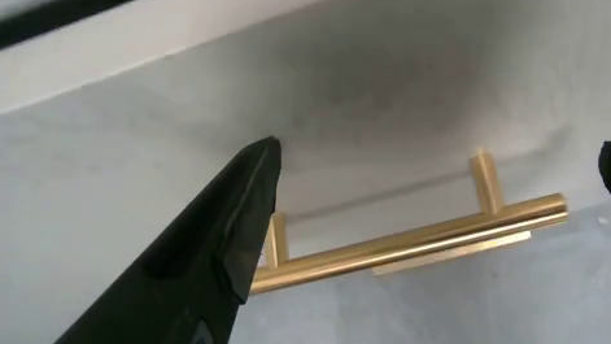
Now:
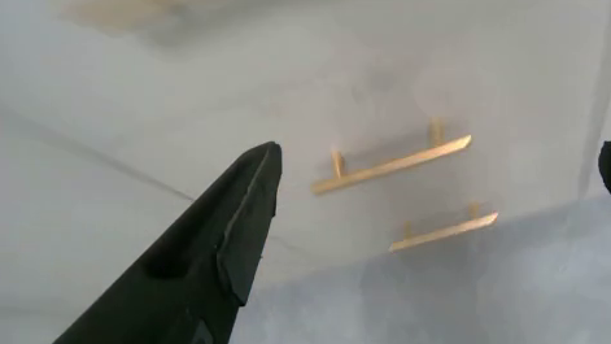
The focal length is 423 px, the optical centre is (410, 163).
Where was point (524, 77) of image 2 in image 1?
out of view
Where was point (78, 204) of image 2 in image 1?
out of view
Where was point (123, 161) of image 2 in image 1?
out of view
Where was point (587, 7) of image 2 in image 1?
out of view
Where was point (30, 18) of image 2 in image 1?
out of view
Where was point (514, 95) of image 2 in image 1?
out of view
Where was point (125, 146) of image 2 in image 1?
out of view
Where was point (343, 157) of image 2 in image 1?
hidden
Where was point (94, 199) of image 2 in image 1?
out of view
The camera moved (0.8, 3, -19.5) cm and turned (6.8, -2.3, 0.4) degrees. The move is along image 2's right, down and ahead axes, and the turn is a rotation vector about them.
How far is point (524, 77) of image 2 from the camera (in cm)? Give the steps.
Same point in image 1: out of view, so can't triangulate
Depth by eye ≈ 33.7 cm
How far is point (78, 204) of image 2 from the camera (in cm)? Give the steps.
Same point in image 1: out of view, so can't triangulate
Depth by eye ≈ 34.7 cm
